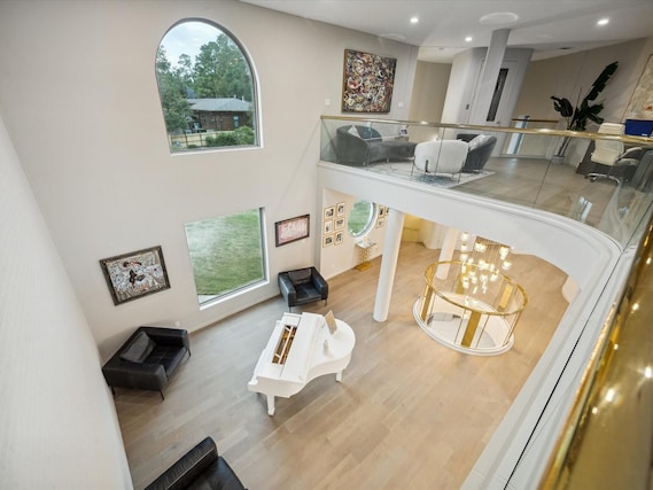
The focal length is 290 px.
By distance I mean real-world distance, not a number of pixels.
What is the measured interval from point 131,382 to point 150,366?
0.42 meters

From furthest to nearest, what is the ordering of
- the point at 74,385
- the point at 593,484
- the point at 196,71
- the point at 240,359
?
the point at 240,359 → the point at 196,71 → the point at 74,385 → the point at 593,484

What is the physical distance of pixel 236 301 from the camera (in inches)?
255

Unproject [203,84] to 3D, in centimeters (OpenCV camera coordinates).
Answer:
(-200, -261, 470)

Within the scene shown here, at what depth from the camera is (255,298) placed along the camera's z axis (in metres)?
6.82

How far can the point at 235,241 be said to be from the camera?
941cm

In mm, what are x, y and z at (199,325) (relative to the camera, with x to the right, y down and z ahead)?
(-2648, 1665, 5999)

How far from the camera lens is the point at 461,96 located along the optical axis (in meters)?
7.95

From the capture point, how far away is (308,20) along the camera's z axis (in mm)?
5327

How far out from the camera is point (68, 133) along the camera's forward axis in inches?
142

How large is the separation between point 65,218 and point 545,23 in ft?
26.8

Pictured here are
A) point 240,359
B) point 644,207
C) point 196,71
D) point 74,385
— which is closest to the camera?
point 74,385

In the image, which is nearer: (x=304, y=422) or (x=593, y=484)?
(x=593, y=484)

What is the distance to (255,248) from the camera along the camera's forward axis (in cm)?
835

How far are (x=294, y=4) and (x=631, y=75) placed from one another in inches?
288

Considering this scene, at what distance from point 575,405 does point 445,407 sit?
5.31 meters

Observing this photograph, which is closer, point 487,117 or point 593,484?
point 593,484

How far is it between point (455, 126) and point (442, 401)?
4.41 m

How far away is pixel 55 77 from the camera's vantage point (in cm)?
336

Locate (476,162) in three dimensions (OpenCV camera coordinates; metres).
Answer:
(2.39, -1.32, 4.80)

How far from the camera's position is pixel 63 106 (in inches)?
137

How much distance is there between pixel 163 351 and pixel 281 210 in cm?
350
